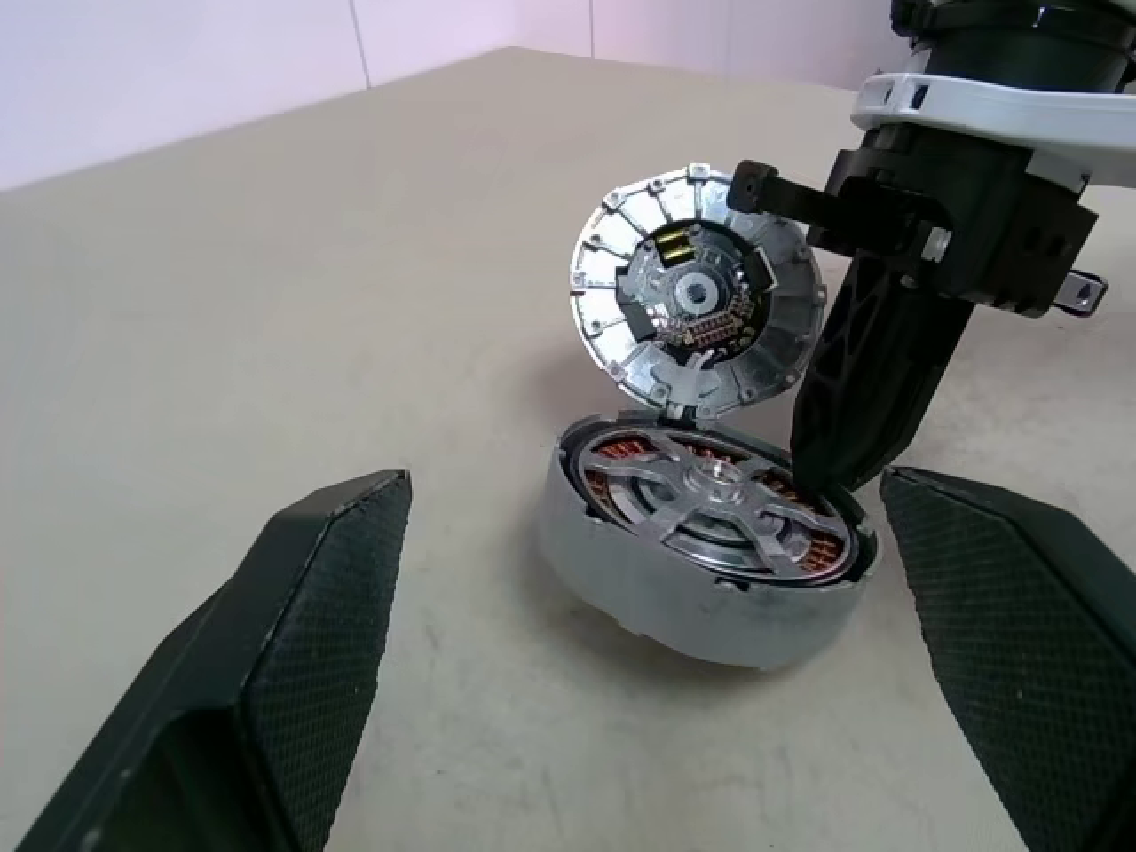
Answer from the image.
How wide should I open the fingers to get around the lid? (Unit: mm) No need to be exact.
74
